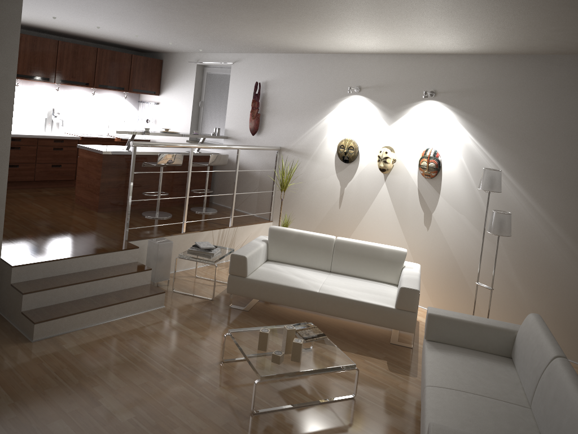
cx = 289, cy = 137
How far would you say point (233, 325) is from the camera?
4.48 m

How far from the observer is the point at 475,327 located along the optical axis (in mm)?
3653

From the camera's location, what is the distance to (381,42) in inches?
200

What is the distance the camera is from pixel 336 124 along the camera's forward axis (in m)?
6.30

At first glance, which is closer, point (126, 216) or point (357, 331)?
point (357, 331)

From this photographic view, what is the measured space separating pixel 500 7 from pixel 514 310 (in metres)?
3.12

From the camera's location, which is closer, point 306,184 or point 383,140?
point 383,140

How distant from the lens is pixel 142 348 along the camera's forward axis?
3895mm

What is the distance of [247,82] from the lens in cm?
737

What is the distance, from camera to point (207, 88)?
26.8ft

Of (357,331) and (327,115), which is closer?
(357,331)

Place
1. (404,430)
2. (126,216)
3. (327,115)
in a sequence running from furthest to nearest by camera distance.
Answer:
(327,115) > (126,216) > (404,430)

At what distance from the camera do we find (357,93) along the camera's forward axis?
6.11m

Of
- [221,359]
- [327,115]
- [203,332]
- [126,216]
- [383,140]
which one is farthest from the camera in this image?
[327,115]

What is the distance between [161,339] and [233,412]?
1.12 metres

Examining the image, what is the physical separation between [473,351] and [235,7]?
325 centimetres

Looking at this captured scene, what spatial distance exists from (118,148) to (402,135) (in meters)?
3.77

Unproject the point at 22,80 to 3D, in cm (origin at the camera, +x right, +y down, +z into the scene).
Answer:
(-411, -88, 762)

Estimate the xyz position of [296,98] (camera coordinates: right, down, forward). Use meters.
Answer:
(0.10, -0.53, 6.75)

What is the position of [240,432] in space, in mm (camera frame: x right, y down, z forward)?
(-294, 1792, 3008)

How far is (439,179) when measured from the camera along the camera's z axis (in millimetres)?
5389

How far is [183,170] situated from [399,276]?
3.65 meters

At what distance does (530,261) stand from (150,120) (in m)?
6.56
